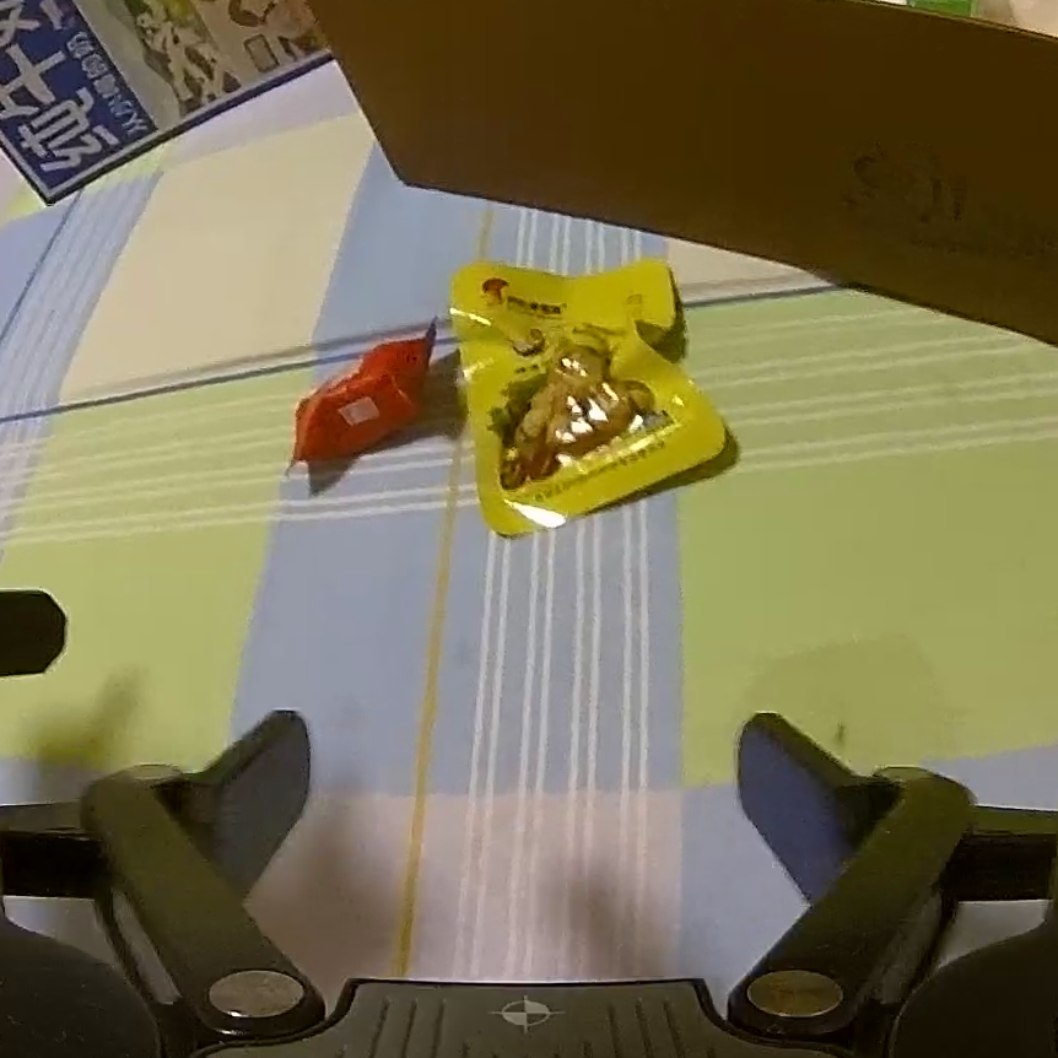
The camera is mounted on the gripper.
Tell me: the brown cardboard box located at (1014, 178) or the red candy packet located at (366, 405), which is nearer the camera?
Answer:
the brown cardboard box
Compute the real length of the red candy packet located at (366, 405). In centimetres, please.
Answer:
5.9 cm
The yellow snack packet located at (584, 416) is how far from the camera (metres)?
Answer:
0.294 m
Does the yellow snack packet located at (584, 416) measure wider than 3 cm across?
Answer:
yes
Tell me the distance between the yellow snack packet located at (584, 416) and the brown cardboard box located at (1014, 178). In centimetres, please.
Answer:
15.5 cm
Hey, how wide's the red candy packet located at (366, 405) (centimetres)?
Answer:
2.7 cm
